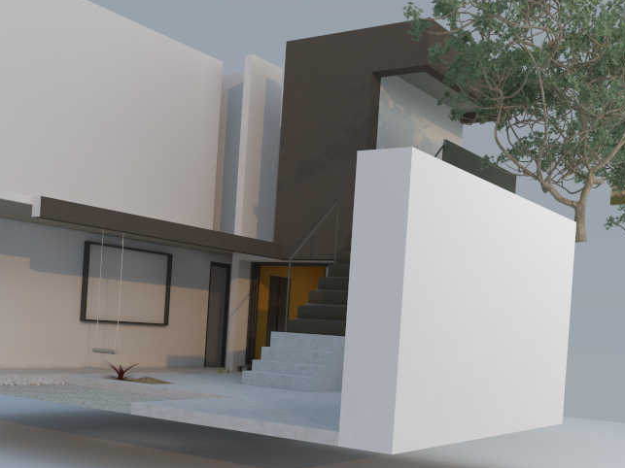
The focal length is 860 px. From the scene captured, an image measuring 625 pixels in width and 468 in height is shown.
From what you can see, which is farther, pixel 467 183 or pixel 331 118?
pixel 331 118

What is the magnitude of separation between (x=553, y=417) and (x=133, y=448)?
4.91 meters

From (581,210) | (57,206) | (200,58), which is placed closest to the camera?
(57,206)

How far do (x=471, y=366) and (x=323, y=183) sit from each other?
23.9ft

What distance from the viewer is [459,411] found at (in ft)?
24.5

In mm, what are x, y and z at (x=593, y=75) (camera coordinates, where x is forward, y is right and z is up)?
(12103, 3812, 2132)

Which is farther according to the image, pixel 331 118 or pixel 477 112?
pixel 331 118

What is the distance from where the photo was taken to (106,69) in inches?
562

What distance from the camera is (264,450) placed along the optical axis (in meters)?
10.5

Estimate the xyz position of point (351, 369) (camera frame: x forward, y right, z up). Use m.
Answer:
(6.73, 0.31, -1.07)

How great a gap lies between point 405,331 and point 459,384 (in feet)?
3.81

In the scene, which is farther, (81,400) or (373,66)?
(373,66)

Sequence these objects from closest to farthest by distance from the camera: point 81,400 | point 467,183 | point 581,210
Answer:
point 467,183 < point 81,400 < point 581,210

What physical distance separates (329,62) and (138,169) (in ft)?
12.1

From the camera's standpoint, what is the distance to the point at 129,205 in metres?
14.6

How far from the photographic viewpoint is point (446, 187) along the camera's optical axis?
7207 mm

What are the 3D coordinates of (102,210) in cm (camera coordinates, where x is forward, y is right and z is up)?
(1152, -280, 31)

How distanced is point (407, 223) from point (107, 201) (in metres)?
8.62

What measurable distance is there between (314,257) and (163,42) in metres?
4.64

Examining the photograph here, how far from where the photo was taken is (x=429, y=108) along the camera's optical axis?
16079mm

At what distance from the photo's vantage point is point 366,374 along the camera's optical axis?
6.65m

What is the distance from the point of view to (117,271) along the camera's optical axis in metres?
14.3

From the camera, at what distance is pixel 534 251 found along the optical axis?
8990mm
